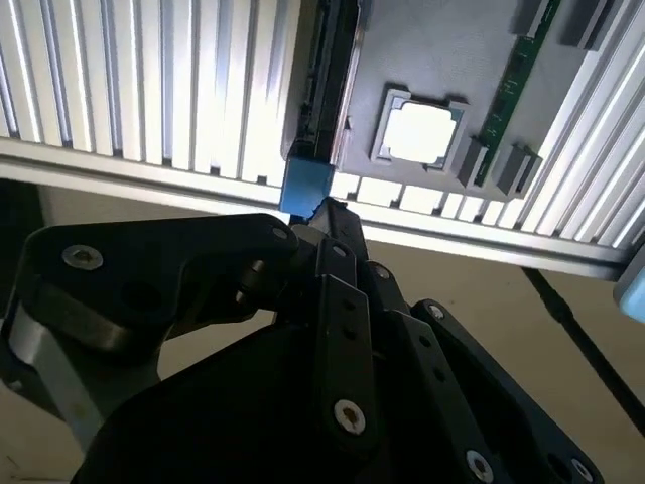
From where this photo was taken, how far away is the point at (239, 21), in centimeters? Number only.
27.9
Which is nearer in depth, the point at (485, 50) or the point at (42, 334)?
point at (42, 334)
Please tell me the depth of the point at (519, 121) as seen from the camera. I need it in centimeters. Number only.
30.5
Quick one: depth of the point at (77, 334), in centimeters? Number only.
6.5
